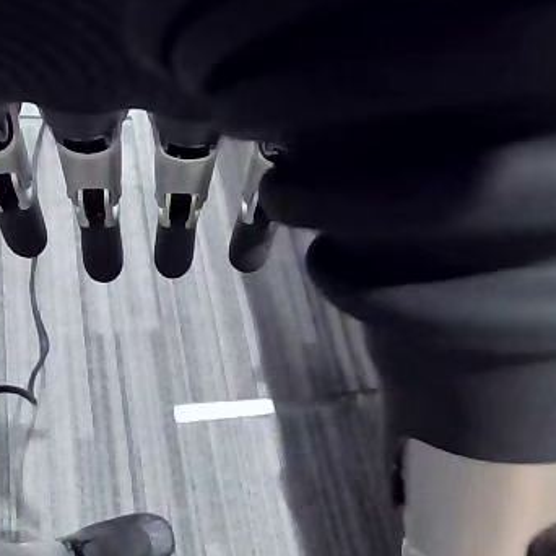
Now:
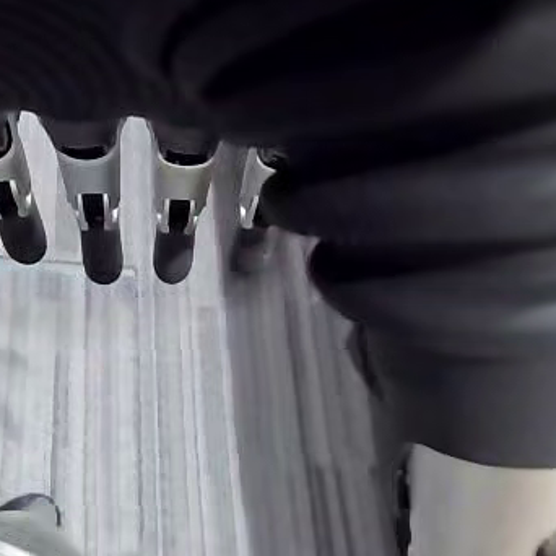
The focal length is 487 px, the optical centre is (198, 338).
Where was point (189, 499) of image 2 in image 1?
[215, 313]
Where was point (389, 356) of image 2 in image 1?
on the gripper
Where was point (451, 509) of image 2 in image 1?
on the gripper
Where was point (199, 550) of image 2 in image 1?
[228, 351]
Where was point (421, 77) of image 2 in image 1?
on the gripper
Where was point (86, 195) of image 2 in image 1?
on the gripper
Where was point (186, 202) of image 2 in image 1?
on the gripper
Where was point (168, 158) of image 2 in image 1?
on the gripper
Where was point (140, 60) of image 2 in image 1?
on the gripper
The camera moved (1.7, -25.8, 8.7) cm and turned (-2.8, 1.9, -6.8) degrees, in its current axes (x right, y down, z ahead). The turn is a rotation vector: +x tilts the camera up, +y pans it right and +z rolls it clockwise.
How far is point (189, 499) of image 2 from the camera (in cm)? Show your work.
Match in image 1: (215, 313)
Lens distortion: small
Without the rotation = (215, 313) rotated by (2.8, -1.9, 6.8) degrees = (203, 290)
Parallax in y = 290 - 499 = -209 px
Pixels from centre = 290 - 338 = -48 px
Depth = (focal length · move down - pixels from centre · move ahead) / parallax = (487 · (-25.8) - (-48) · 8.7) / (-209) = (-12564.6 - (-417.6)) / (-209) = -12147 / (-209) = 58.1 cm
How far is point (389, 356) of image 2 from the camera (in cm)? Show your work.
Match in image 1: it moves with the camera, so can't triangulate
Estimated depth ≈ 7.5 cm
